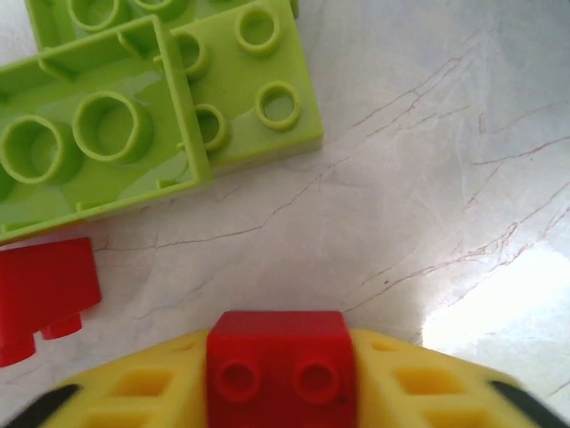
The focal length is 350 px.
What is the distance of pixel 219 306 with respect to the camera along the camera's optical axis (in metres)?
0.096

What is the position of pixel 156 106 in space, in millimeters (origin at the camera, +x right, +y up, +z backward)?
(-25, 22, -70)

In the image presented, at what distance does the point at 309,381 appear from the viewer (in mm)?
74

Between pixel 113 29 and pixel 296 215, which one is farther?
pixel 296 215

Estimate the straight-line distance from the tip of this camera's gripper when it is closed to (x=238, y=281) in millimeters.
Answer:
21

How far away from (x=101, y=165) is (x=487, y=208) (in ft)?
0.299

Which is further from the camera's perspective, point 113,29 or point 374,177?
point 374,177

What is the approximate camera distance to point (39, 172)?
0.072 meters

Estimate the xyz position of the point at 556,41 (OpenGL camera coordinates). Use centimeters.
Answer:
(6.8, 4.3, -8.5)

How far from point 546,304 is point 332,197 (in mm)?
60

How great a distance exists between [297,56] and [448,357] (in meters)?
0.070

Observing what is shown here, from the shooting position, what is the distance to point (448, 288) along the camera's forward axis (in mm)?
90

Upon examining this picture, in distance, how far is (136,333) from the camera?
99 millimetres

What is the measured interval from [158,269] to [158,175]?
37 millimetres

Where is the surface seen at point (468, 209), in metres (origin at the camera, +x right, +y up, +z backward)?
(0.048, 0.001, -0.089)

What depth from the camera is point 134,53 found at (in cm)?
6.7

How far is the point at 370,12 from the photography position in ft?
0.294

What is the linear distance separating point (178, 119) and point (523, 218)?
0.280 feet

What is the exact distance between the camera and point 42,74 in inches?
2.69

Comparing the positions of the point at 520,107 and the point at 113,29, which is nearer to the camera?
the point at 113,29

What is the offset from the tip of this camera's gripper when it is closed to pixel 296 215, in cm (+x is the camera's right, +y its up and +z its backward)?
(0.4, 3.5, 0.0)

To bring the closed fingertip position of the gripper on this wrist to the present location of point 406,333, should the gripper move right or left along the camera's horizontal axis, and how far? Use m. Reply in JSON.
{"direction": "right", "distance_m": 0.032}

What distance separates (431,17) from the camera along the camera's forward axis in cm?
8.8
